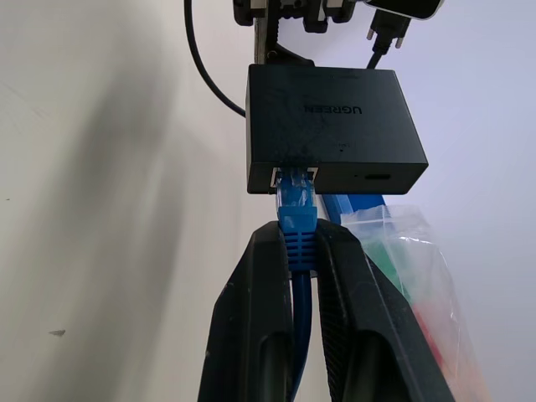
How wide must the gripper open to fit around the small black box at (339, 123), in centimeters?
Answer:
6cm
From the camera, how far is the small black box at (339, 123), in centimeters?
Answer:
12cm
